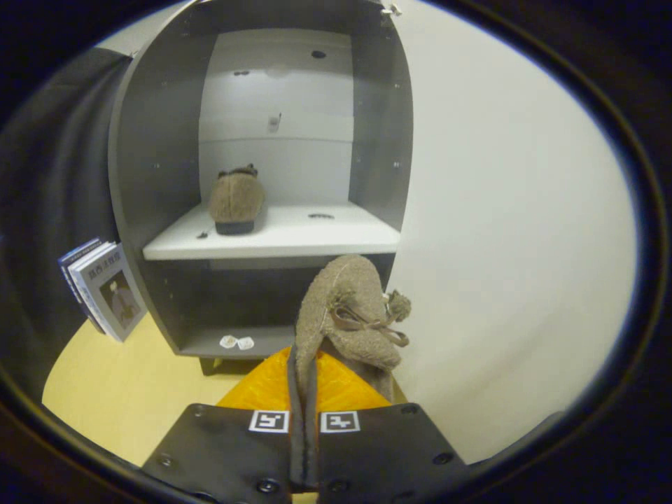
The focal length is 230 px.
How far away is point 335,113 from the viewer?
41.4 cm

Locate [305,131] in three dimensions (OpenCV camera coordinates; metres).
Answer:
(-0.055, -0.290, 0.418)

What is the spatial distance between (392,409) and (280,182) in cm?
47.9

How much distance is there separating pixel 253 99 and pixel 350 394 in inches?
21.52

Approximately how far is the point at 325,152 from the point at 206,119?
271 millimetres

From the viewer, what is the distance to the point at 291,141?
420 mm

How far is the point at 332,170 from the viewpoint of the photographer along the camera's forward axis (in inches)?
18.61

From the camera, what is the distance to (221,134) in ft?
1.218

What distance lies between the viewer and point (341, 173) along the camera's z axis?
48.2 cm

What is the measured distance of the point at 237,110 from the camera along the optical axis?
356 mm

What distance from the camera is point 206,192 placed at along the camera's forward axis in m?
0.421

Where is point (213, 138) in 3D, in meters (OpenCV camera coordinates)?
(-0.241, -0.276, 0.369)

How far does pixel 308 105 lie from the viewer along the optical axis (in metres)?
0.392

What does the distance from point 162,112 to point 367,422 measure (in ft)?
1.417
